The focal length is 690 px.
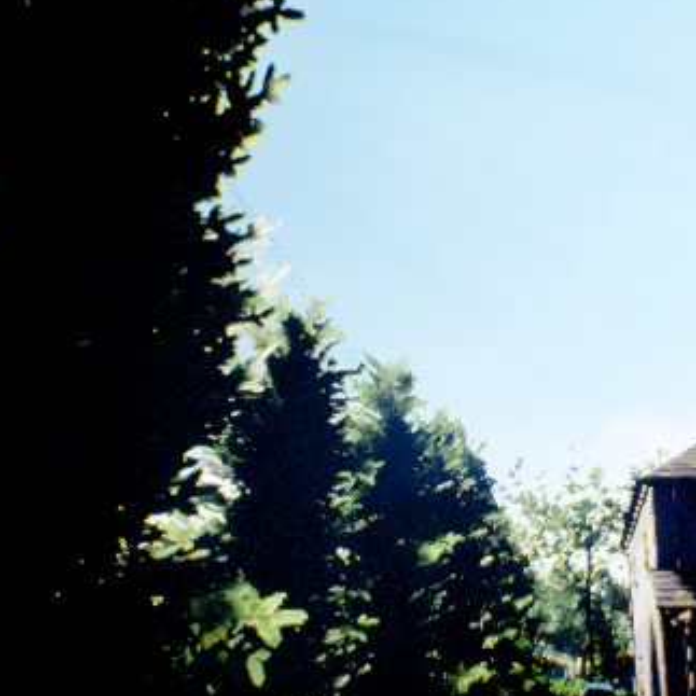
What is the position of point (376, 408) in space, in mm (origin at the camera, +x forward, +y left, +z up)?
(17353, -762, -1626)

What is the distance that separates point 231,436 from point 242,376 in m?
3.53

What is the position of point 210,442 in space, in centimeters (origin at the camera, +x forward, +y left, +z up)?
(562, 105, -79)

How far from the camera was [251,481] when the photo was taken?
33.6 feet

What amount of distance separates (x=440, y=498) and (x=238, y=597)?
50.3ft

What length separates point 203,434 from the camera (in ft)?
18.3

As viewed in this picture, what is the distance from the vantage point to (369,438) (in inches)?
636

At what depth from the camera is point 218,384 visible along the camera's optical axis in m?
5.68

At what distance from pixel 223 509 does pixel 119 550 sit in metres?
4.11

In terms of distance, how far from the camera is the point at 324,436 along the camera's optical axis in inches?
419

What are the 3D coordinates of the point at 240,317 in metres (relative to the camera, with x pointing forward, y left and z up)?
(7.07, 1.00, 0.23)

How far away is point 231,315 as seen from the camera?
713 centimetres

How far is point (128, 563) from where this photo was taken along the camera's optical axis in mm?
5890

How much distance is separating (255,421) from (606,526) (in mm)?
60764

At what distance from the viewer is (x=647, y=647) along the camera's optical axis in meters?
19.3

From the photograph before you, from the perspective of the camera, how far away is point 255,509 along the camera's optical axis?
1019 centimetres
